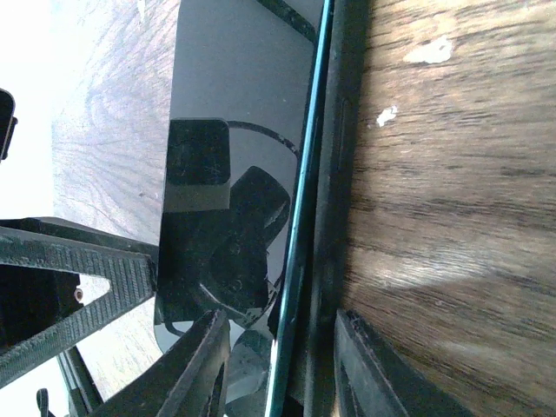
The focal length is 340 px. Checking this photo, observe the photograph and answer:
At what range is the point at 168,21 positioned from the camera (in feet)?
0.586

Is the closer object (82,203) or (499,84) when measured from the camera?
(499,84)

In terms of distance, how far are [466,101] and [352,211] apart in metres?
0.039

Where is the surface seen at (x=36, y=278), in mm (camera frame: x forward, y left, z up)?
(143, 102, -30)

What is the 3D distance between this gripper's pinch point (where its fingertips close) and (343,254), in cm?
2.7

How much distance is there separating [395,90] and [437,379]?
2.76 inches

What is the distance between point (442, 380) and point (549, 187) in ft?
0.159

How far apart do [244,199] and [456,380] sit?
78 millimetres

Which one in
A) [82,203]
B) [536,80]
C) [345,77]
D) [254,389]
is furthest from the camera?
[82,203]

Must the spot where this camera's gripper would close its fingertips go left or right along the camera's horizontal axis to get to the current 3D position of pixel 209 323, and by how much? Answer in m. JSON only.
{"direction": "left", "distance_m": 0.018}

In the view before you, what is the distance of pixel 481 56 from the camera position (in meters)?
0.069

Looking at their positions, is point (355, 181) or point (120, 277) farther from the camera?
point (120, 277)

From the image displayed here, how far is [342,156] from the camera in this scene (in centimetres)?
9.1

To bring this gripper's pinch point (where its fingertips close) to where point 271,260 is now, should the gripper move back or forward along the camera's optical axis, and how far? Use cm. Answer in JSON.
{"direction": "forward", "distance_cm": 1.7}

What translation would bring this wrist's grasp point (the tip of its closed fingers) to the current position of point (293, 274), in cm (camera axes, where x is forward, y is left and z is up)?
(0.6, -0.3, 1.5)

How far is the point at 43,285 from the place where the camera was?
14.5cm

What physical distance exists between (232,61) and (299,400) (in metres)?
0.113

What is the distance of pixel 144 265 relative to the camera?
129mm

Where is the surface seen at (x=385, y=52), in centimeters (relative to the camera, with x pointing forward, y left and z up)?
(8.6, -2.8, 4.0)

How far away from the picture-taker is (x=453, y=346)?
0.250 ft

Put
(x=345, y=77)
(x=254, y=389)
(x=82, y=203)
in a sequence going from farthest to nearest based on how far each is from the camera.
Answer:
(x=82, y=203) → (x=254, y=389) → (x=345, y=77)

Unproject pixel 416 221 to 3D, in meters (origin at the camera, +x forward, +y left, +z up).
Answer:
(0.081, -0.034, -0.003)

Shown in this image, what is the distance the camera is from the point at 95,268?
0.412 feet

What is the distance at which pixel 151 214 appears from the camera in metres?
0.208

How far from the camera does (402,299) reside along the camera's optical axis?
0.279ft

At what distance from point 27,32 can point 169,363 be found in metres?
0.618

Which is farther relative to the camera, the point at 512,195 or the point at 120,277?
the point at 120,277
